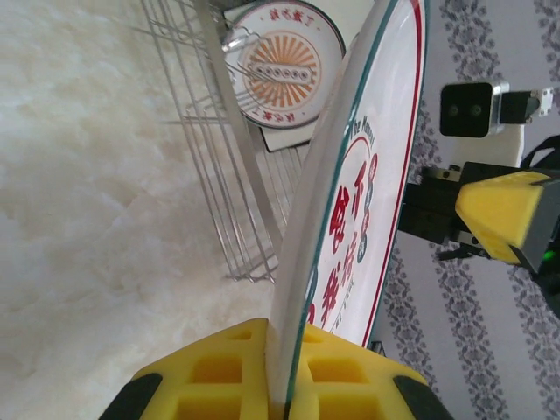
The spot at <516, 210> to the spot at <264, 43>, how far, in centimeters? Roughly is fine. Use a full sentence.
Measured in 3D, the distance from the spot at <516, 210> to the spot at <264, 43> is 41 cm.
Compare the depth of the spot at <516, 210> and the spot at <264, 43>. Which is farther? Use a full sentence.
Ranking the spot at <516, 210> and the spot at <264, 43> by depth, the farther comes out as the spot at <264, 43>.
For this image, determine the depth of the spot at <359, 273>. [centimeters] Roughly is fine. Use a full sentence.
Along the camera's viewing axis, the spot at <359, 273> is 20 cm out.
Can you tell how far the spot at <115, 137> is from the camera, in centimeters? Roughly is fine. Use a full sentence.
Seen from the camera, the spot at <115, 137> lies at a depth of 33 cm.
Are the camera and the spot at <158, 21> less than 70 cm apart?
Yes
